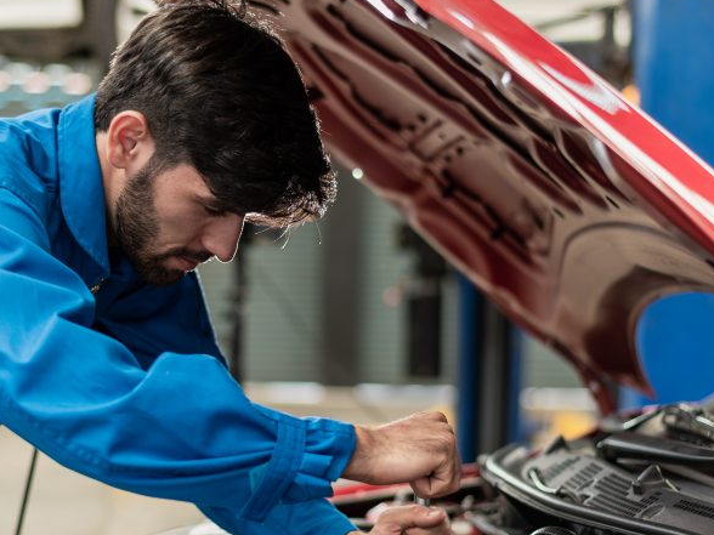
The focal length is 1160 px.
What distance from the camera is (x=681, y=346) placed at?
2927 mm

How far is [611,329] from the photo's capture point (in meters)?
2.21

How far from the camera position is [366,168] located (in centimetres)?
215

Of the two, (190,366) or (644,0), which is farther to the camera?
(644,0)

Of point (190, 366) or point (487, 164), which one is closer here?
point (190, 366)

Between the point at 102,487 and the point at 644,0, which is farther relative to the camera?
the point at 102,487

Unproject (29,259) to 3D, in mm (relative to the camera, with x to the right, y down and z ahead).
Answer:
(-325, -9, 1131)

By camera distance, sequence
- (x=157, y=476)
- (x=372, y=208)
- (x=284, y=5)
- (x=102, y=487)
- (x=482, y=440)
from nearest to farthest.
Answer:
1. (x=157, y=476)
2. (x=284, y=5)
3. (x=482, y=440)
4. (x=102, y=487)
5. (x=372, y=208)

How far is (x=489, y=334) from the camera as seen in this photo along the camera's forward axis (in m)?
4.09

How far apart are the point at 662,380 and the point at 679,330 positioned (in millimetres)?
130

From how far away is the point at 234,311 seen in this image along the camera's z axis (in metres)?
3.93

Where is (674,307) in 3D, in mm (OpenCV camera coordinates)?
(774, 100, 2929)

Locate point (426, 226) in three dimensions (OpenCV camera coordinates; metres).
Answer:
(0.13, -0.08, 2.23)

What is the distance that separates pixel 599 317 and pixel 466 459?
81.4 inches

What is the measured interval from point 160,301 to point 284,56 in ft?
1.60

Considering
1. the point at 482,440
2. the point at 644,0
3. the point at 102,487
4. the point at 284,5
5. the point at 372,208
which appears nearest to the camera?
the point at 284,5

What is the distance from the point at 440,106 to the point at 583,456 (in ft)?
1.86

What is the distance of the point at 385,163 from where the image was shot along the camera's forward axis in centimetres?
212

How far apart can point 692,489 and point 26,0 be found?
311 centimetres

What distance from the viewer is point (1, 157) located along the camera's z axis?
1.27 metres

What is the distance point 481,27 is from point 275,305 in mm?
7072

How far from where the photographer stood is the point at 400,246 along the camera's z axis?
429 centimetres

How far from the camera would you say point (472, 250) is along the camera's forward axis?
88.2 inches
